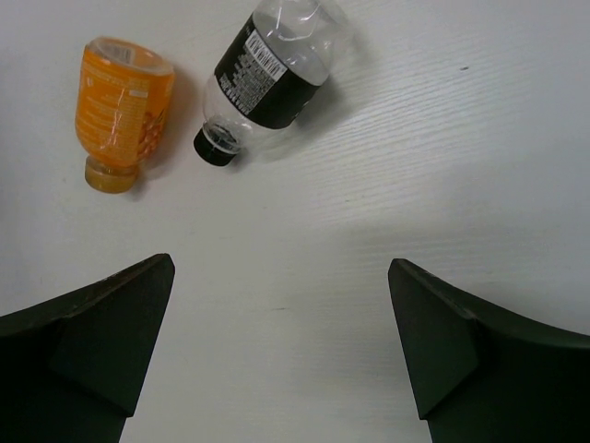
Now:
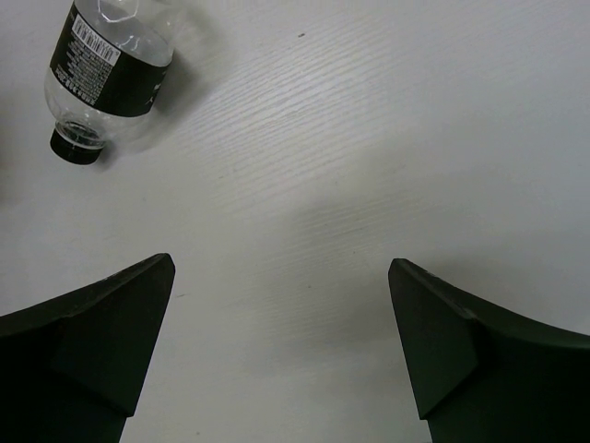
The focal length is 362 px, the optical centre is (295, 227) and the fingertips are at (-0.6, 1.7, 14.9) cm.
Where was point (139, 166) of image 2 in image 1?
[266, 174]
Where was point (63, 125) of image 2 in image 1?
[209, 127]
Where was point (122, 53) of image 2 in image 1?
[288, 71]
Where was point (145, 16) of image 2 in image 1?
[315, 35]
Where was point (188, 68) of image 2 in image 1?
[335, 88]
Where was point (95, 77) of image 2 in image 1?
[256, 89]
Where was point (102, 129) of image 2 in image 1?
[243, 136]
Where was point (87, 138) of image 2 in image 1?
[227, 143]
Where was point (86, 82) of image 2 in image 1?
[246, 93]
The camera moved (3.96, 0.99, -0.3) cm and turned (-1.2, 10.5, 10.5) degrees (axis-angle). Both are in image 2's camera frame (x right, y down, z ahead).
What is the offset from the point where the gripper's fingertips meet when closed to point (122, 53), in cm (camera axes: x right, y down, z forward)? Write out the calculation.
Match in image 1: (288, 71)
Lens distortion: small
Without the rotation = (288, 71) rotated by (1.2, -10.5, -10.5) degrees = (190, 68)
Parallax in x = 190 - 122 = 68 px
Pixels from centre = 190 - 295 = -105 px
Depth = (focal length · move right - pixels from centre · move ahead) / parallax = (362 · 3.96 - (-105) · (-0.3)) / 68 = (1433.52 - 31.5) / 68 = 1402.02 / 68 = 20.6 cm
Right of the camera = (x - centre x) · depth / focal length = (122 - 295) · 20.6 / 362 = -9.8 cm
Down from the camera = (y - centre y) · depth / focal length = (53 - 227) · 20.6 / 362 = -9.9 cm
From the fingertips = (right, down, depth) - fingertips = (-9.8, -9.9, 20.6) - (-0.6, 1.7, 14.9) = (-9.2, -11.6, 5.7) cm
Between the fingers? no
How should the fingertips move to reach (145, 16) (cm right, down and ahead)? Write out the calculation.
Match in image 1: (315, 35)
Lens distortion: small
Without the rotation = (315, 35) rotated by (1.2, -10.5, -10.5) degrees = (211, 28)
Parallax in x = 211 - 145 = 66 px
Pixels from centre = 211 - 295 = -84 px
Depth = (focal length · move right - pixels from centre · move ahead) / parallax = (362 · 3.96 - (-84) · (-0.3)) / 66 = (1433.52 - 25.2) / 66 = 1408.32 / 66 = 21.3 cm
Right of the camera ≈ -8.9 cm
Down from the camera ≈ -12.6 cm
From the fingertips = (right, down, depth) - fingertips = (-8.9, -12.6, 21.3) - (-0.6, 1.7, 14.9) = (-8.3, -14.3, 6.4) cm
Between the fingers? no
